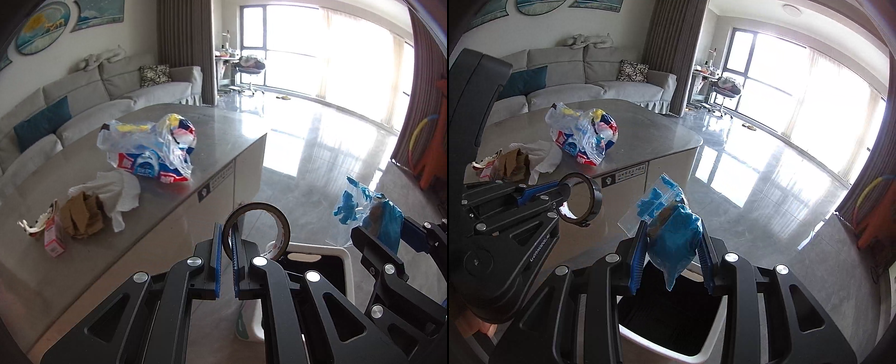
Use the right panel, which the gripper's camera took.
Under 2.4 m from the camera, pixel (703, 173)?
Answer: yes
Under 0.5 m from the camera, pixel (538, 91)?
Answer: no
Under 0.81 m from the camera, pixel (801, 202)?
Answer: no
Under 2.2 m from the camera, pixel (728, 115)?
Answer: no
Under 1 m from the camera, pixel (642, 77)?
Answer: no
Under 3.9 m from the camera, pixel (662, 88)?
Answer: yes
